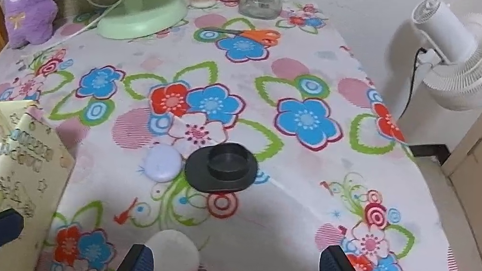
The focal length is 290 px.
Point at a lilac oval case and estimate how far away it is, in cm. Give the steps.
Location: (162, 163)
Endpoints: (152, 180), (172, 147)
Apparent span = √((172 − 152)² + (180 − 147)²) = 39 px
True span ≈ 3.9 cm
Distance = focal length × true span ÷ apparent span = 290 × 3.9 ÷ 39 = 29.0 cm
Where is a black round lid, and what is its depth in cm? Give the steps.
Location: (222, 166)
Endpoints: (182, 170), (257, 166)
Apparent span = √((257 − 182)² + (170 − 166)²) = 75 px
True span ≈ 7.3 cm
Distance = focal length × true span ÷ apparent span = 290 × 7.3 ÷ 75 = 28.2 cm
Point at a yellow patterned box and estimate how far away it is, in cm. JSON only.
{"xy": [15, 154], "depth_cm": 18.8}
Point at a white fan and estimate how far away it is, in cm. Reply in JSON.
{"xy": [461, 59], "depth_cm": 48.3}
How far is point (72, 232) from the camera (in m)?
0.245
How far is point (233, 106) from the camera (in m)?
0.337
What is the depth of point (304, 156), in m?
0.298
